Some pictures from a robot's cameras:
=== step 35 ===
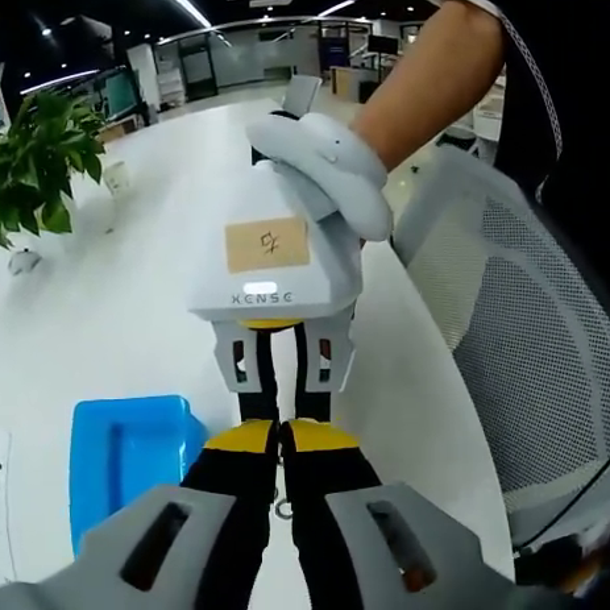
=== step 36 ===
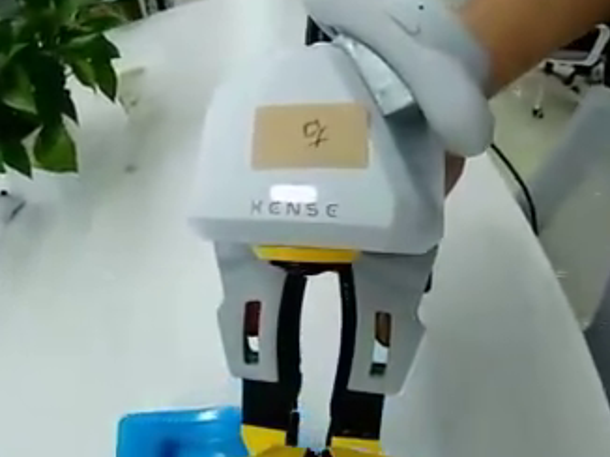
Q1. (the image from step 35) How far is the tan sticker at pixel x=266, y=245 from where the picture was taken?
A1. 85 mm.

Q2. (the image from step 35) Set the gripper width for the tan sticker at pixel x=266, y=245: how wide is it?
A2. 15 mm.

